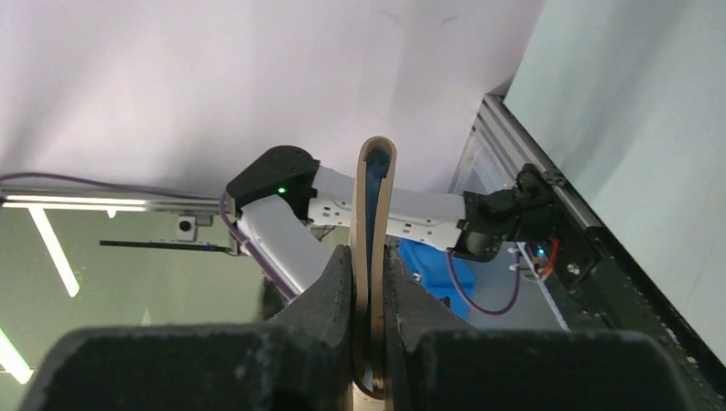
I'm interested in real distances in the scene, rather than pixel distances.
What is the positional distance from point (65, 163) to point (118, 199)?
0.111 m

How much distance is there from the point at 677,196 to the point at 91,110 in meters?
0.863

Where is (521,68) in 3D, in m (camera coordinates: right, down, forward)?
(0.263, -0.228, 0.644)

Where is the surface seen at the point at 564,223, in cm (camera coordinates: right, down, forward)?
(26.8, 2.4, 51.5)

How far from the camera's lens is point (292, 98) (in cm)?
72.3

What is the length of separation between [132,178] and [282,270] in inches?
22.54

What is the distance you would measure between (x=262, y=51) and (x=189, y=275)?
94.5 centimetres

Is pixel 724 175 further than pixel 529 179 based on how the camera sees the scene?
No

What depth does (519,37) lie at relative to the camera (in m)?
0.691

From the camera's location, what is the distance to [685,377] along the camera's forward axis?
0.358 metres

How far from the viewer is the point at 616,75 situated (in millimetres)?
453

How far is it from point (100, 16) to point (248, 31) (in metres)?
0.217

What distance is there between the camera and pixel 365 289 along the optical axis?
0.335 feet

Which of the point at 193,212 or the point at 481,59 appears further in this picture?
the point at 193,212

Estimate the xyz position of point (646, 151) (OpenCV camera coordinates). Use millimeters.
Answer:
(303, -58, 409)

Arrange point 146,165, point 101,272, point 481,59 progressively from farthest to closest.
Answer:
1. point 101,272
2. point 146,165
3. point 481,59

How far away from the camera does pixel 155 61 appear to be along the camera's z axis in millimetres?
653

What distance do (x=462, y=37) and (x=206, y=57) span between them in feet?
1.439

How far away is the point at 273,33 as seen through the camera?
643mm

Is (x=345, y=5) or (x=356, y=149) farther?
(x=356, y=149)

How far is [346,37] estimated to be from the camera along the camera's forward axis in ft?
2.168

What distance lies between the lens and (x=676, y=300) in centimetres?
37.1

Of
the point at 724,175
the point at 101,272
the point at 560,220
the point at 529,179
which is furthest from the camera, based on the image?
the point at 101,272
